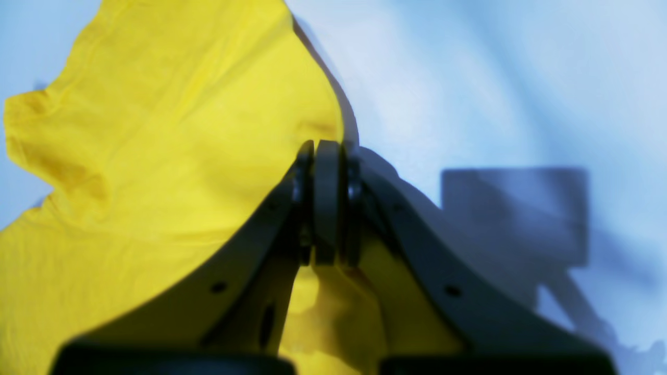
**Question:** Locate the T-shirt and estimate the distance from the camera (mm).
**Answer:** x=156, y=130, 153mm

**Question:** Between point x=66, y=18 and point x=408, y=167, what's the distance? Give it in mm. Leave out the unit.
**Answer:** 249

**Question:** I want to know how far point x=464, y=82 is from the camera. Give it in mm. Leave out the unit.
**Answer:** 115

